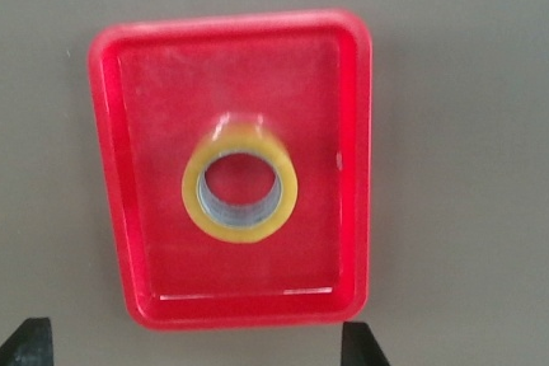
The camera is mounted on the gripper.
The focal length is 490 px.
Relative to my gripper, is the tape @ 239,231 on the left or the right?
The tape @ 239,231 lies to the gripper's right.
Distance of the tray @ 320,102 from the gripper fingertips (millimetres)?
The tray @ 320,102 lies roughly 367 mm from the fingertips.
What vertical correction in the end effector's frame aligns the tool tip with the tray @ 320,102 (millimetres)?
The up/down offset of the tray @ 320,102 from the tool axis, in the tool frame, is 73 mm up.
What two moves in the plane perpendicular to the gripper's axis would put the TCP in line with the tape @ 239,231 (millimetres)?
To line the gripper up with the tape @ 239,231 in its own frame, it should move 19 mm right and 55 mm down.
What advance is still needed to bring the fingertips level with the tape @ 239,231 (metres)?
In the pointing direction, the distance still to close between the jaws and the tape @ 239,231 is 0.323 m.
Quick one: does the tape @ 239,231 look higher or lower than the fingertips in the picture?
In the picture, the tape @ 239,231 appears higher than the fingertips.
